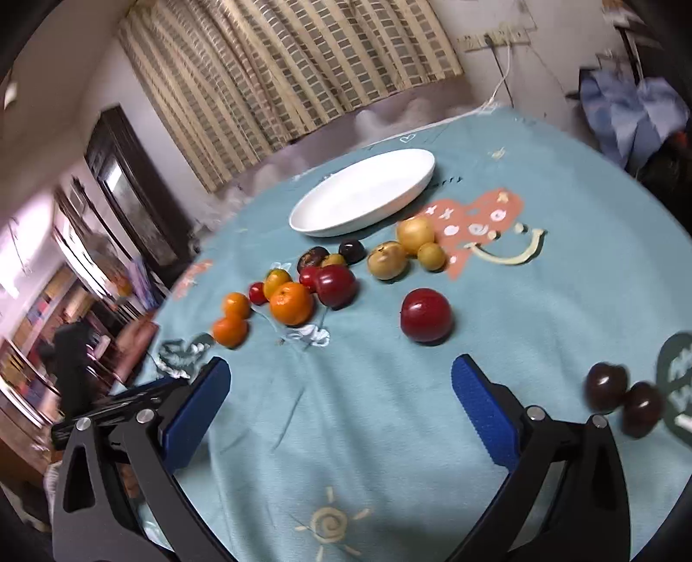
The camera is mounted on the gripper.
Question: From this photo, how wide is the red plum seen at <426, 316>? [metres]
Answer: 0.037 m.

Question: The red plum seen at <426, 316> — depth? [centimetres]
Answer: 17.0 cm.

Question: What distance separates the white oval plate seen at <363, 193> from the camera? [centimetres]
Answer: 44.2 cm.

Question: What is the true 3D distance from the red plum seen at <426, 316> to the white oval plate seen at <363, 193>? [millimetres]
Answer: 326 mm.

